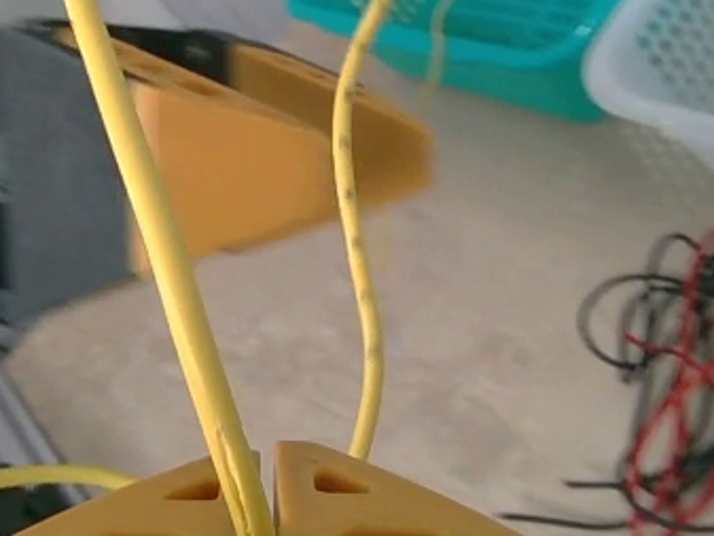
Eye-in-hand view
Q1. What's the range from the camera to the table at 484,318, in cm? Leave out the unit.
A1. 51.7

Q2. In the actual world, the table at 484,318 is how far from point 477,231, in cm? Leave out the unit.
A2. 6.4

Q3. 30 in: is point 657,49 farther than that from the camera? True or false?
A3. false

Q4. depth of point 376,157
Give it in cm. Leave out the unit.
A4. 20.5

